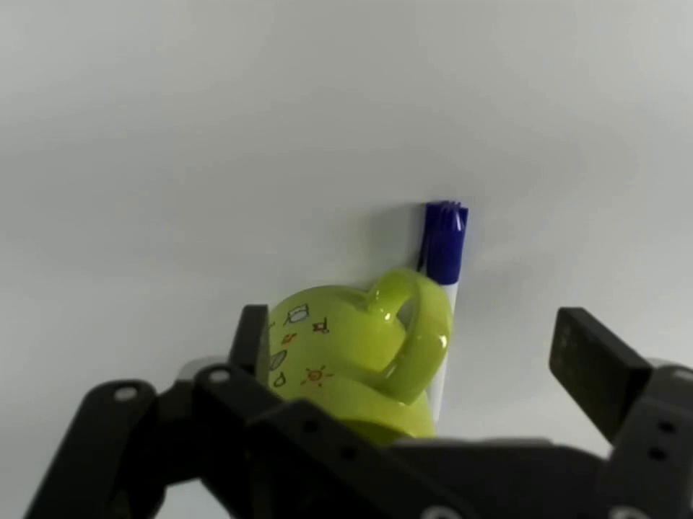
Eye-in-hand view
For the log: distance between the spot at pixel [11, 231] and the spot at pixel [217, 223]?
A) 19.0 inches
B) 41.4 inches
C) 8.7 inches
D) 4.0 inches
D
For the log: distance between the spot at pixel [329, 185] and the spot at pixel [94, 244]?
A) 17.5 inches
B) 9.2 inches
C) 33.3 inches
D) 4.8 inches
D
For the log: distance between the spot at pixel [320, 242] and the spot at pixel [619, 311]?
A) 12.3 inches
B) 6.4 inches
B
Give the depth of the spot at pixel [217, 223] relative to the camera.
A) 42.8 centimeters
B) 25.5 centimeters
B
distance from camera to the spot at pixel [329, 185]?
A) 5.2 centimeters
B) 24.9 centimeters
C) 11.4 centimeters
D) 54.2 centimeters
B
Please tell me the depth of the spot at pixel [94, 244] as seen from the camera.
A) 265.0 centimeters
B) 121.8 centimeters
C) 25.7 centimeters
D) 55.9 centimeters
C
